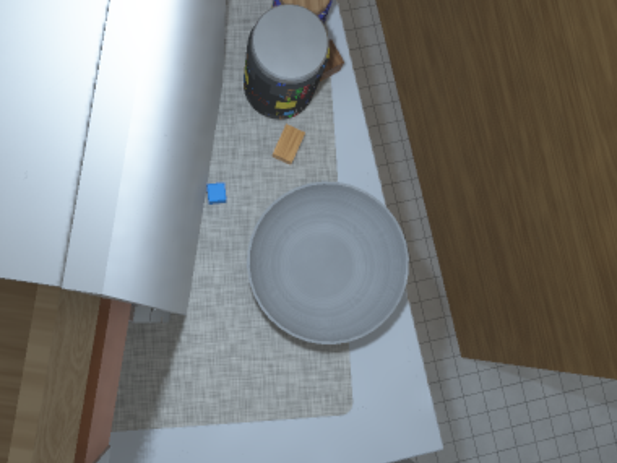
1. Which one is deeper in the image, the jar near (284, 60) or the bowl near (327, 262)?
the bowl
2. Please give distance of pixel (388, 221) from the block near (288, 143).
6.0 in
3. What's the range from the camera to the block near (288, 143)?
32.5 in
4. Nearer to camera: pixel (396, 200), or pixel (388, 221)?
pixel (388, 221)
